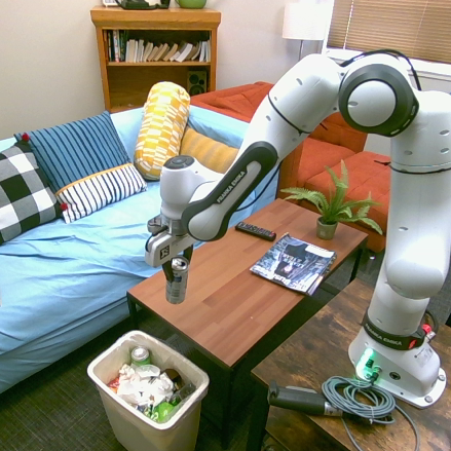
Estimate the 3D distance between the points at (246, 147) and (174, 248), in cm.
34.9
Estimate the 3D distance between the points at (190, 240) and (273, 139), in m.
0.392
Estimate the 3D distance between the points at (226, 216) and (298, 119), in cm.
22.7
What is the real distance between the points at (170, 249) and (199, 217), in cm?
20.1
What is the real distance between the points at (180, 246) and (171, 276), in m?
0.101
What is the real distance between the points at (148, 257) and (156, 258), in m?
0.022
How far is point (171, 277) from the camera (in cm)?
109.1
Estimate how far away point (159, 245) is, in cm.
96.6
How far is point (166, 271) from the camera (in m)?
1.085
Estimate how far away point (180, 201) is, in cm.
92.1
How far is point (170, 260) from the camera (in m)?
1.043
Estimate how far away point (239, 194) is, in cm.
80.0
